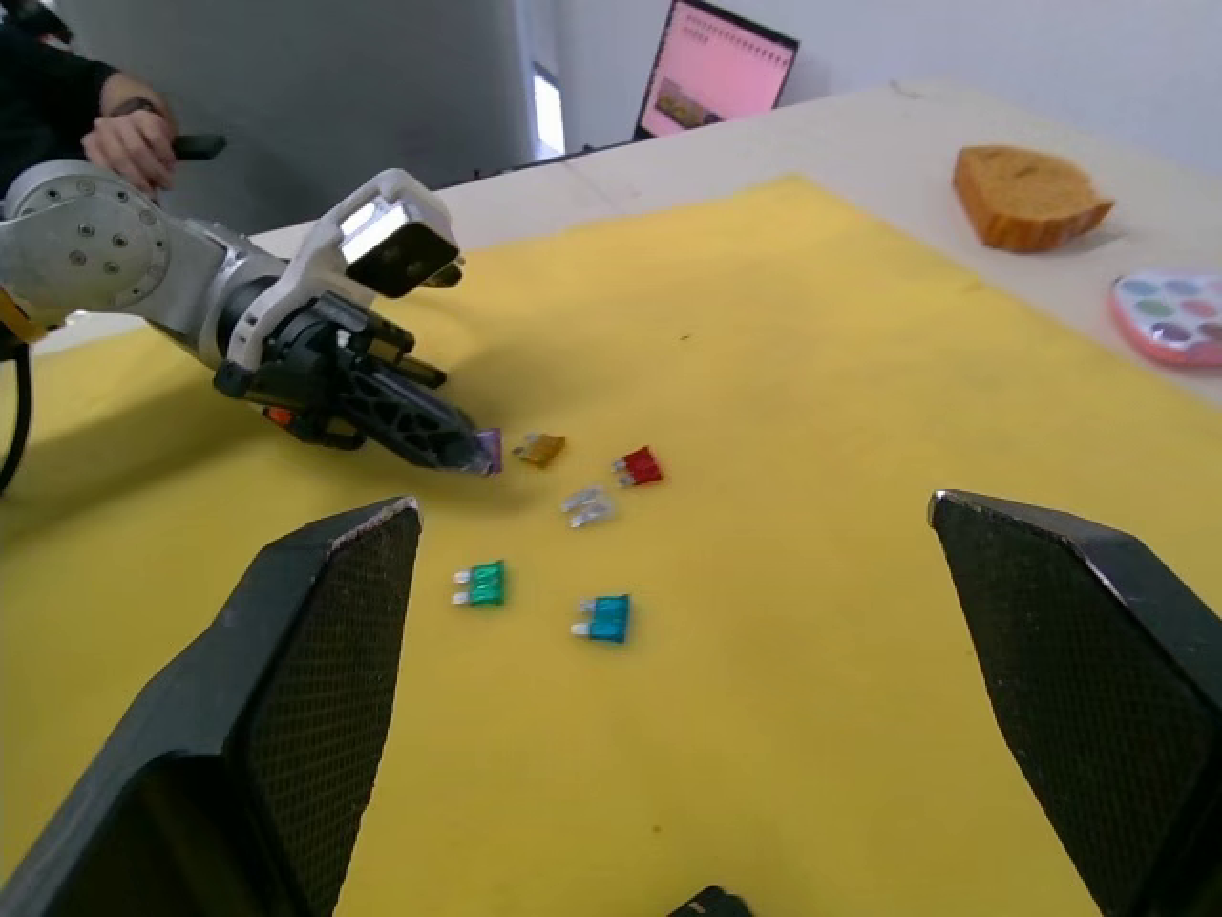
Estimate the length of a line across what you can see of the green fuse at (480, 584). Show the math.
Actual size ≈ 1.9 cm
Edges: (458, 586), (505, 583)
Size in pixels = √((505 − 458)² + (586 − 583)²) = 47 px
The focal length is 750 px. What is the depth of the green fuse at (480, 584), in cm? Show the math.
Depth = focal length × actual size ÷ size in pixels = 750 × 1.9 ÷ 47 = 30.3 cm
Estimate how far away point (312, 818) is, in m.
0.067
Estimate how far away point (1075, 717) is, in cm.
7.3
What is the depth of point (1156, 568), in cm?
7.0
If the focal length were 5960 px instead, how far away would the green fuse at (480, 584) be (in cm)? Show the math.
Depth = focal length × actual size ÷ size in pixels = 5960 × 1.9 ÷ 47 = 240.9 cm
